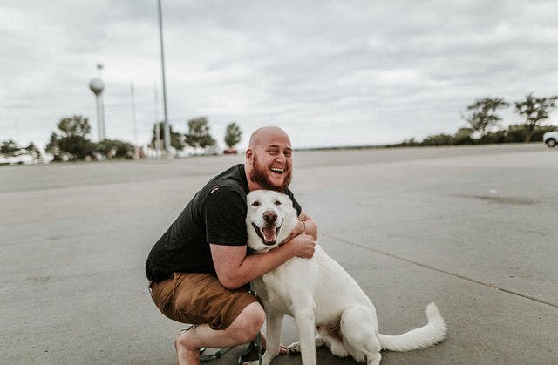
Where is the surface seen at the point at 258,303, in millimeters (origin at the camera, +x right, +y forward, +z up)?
(-119, 2436, -704)

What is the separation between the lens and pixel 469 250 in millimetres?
4832

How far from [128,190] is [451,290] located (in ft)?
34.1

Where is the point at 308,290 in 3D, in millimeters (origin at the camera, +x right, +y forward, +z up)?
(166, 2377, -613)

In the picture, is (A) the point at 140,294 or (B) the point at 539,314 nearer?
(B) the point at 539,314

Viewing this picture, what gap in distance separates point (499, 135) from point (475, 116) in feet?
27.7

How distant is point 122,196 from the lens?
1079cm

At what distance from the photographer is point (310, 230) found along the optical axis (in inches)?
111

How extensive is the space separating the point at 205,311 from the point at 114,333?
1055 mm

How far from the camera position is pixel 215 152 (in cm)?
7269

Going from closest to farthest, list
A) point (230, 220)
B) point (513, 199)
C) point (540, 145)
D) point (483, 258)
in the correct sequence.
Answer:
point (230, 220)
point (483, 258)
point (513, 199)
point (540, 145)

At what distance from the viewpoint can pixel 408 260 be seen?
4.55m

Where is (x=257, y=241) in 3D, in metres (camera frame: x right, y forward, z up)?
(-0.12, 2.38, -0.34)

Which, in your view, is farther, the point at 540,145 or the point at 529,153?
the point at 540,145

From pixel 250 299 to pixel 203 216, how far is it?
21.9 inches

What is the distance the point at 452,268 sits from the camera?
13.8 feet

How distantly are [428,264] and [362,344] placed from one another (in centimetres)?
221

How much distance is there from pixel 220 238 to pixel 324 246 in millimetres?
3255

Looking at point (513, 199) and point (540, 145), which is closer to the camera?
point (513, 199)

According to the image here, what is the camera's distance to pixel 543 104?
5325cm

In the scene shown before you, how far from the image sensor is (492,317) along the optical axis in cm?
307

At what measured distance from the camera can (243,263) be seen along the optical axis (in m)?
2.29

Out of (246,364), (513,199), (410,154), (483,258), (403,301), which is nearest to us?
(246,364)
